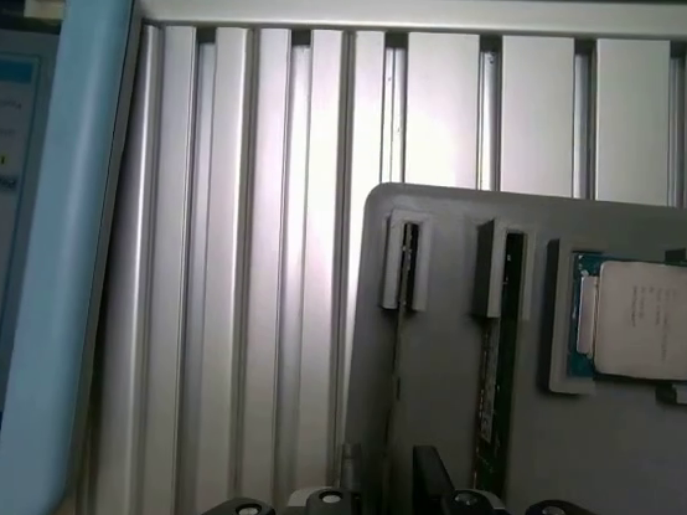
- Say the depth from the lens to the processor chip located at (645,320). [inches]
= 6.9
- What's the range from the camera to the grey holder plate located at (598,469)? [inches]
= 7.2
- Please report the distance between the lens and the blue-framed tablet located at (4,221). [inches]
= 6.7
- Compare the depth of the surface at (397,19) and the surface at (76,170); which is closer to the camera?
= surface at (76,170)
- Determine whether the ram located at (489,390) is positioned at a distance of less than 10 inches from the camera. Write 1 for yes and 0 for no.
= 1
